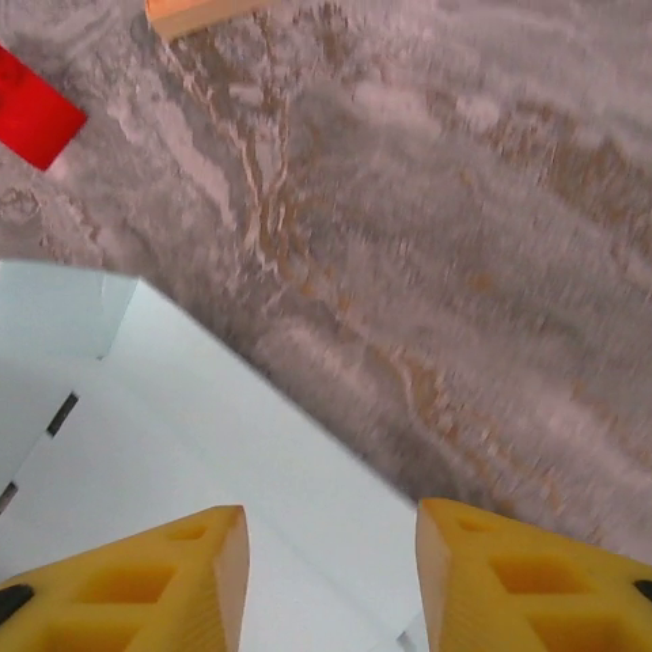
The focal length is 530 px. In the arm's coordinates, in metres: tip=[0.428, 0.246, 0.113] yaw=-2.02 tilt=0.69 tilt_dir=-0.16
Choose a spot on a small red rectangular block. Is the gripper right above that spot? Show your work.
Small red rectangular block: at (14, 103)
Spot straight below the gripper: (393, 485)
Offset right in the picture ≈ -0.151 m
Offset up in the picture ≈ 0.157 m
Picture right, in the arm's axes = (cos(yaw), sin(yaw)) = (cos(-2.02), sin(-2.02)) = (-0.434, -0.901)
Picture up, in the arm's axes = (-sin(yaw), cos(yaw)) = (0.901, -0.434)
Move = offset right × picture right + offset up × picture up = -0.151 × (-0.434, -0.901) + 0.157 × (0.901, -0.434) = (0.207, 0.068) m
Target = tip + move = (0.428, 0.246) + (0.207, 0.068) = (0.635, 0.314) m
Length of the move = √(0.207² + 0.068²) = 0.218 m
Lined up (within 0.02 m)? 0.218 ≥ 0.02, so no
